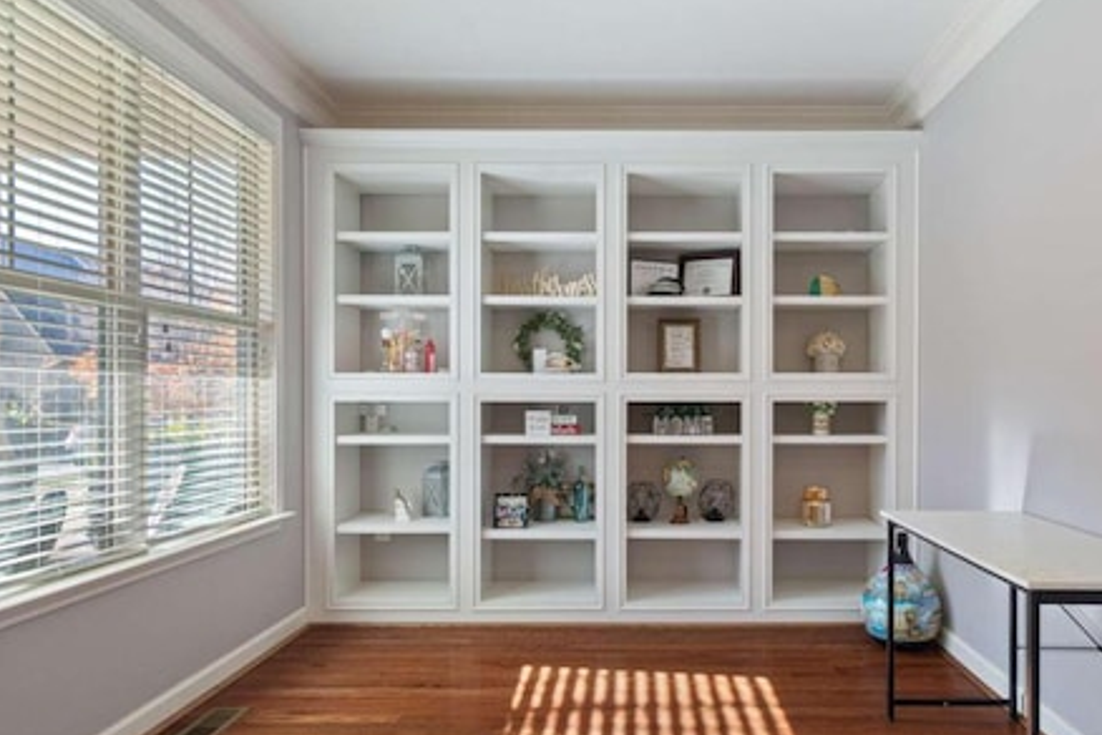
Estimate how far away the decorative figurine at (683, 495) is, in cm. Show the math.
Edges: (680, 459), (685, 524)
Real span ≈ 33.7 cm
Span in pixels = √((685 - 680)² + (524 - 459)²) = 65 px
Focal length ≈ 690 px
Distance from the camera = focal length × real span / span in pixels = 690 × 33.7 / 65 = 357.7 cm
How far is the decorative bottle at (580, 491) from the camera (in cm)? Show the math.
Edges: (582, 466), (581, 522)
Real span ≈ 29.0 cm
Span in pixels = √((582 - 581)² + (522 - 466)²) = 56 px
Distance from the camera = focal length × real span / span in pixels = 690 × 29.0 / 56 = 357.3 cm
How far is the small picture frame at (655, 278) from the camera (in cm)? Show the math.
Edges: (628, 277), (679, 277)
Real span ≈ 26.2 cm
Span in pixels = 679 - 628 = 51 px
Distance from the camera = focal length × real span / span in pixels = 690 × 26.2 / 51 = 354.5 cm
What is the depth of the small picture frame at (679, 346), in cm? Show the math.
Edges: (679, 319), (679, 372)
Real span ≈ 27.6 cm
Span in pixels = 372 - 319 = 53 px
Distance from the camera = focal length × real span / span in pixels = 690 × 27.6 / 53 = 359.3 cm
